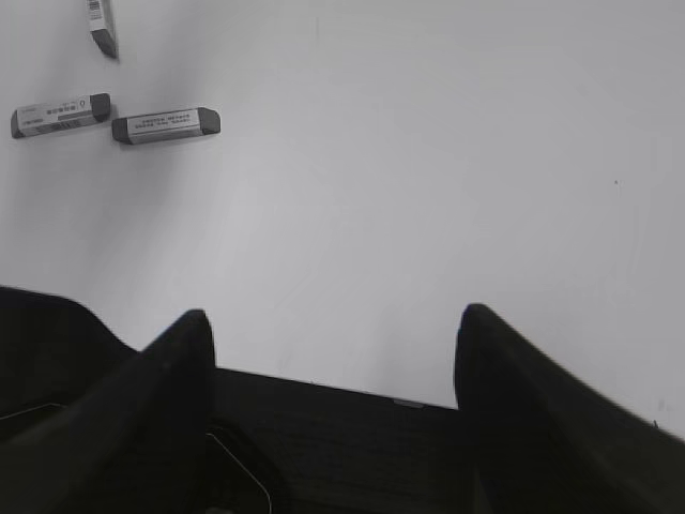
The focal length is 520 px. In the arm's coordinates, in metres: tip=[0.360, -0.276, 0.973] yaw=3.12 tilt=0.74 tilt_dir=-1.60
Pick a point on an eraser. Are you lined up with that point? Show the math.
Eraser: pixel (41, 118)
Spot straight below the gripper: (330, 382)
Error right in the image ≈ -0.179 m
Error up in the image ≈ 0.159 m
Image right, in the arm's axes = (cos(yaw), sin(yaw)) = (cos(3.12), sin(3.12)) = (-1.000, 0.022)
Image up, in the arm's axes = (-sin(yaw), cos(yaw)) = (-0.022, -1.000)
Move = error right · image right + error up · image up = -0.179 · (-1.000, 0.022) + 0.159 · (-0.022, -1.000) = (0.176, -0.163) m
New position = tip + move = (0.360, -0.276) + (0.176, -0.163) = (0.536, -0.439) m
Distance to move = √(0.176² + (-0.163)²) = 0.240 m
Lined up (within 0.02 m)? 0.240 ≥ 0.02, so no
